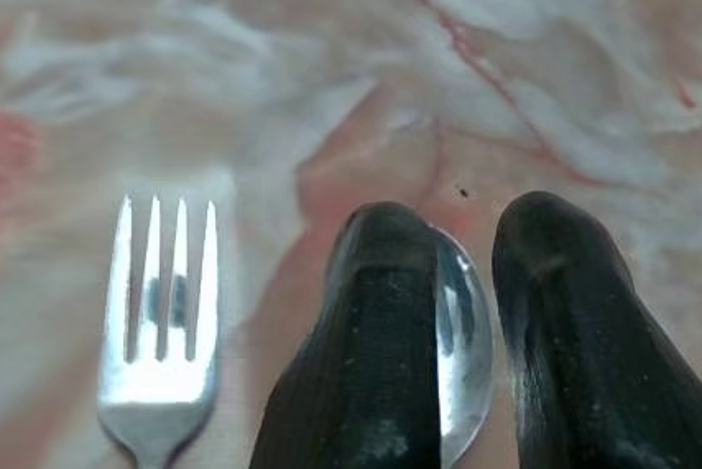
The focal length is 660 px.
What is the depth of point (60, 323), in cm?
14.3
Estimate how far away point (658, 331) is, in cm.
7.1
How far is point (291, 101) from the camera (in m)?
0.211
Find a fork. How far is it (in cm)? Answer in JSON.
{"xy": [157, 331], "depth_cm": 14.6}
